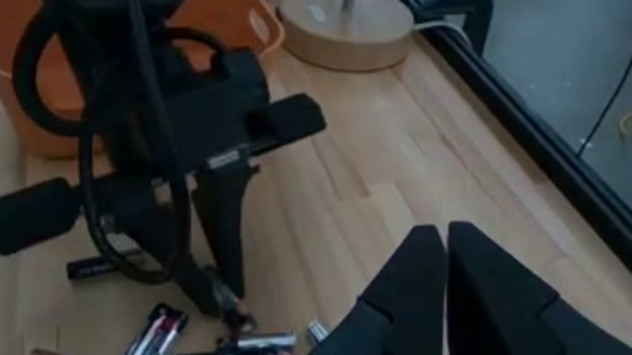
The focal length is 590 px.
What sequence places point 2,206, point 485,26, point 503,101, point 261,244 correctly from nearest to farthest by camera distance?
point 2,206, point 261,244, point 503,101, point 485,26

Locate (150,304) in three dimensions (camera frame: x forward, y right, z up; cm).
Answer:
(35.5, -9.4, -7.3)

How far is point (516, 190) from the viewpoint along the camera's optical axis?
462 mm

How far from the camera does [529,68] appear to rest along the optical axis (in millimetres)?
2340

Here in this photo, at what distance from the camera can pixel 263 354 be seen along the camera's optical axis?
12.98 inches

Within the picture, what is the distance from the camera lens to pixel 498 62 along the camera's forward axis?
2.344 meters

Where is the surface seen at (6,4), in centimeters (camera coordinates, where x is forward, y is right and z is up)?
(46.4, -23.4, 13.2)

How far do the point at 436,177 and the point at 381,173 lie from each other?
0.044 meters

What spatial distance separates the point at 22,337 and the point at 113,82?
14.9cm

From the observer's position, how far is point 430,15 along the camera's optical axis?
63.3 cm

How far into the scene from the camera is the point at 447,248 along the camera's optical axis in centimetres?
9.3

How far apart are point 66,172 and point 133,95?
6.49 inches

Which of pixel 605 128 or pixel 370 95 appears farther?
pixel 605 128

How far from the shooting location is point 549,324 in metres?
0.065

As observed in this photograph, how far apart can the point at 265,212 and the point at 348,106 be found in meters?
0.155

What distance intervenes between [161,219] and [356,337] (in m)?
0.262

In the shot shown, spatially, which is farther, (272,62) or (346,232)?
(272,62)

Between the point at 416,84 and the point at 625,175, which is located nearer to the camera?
the point at 416,84

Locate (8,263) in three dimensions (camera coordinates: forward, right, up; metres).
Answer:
(0.369, -0.181, -0.050)

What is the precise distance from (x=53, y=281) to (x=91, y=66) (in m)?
0.137

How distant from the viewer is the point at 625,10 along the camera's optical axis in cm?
289.7

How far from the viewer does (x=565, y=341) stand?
6.2cm

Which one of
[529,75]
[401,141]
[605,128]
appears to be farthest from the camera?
[529,75]
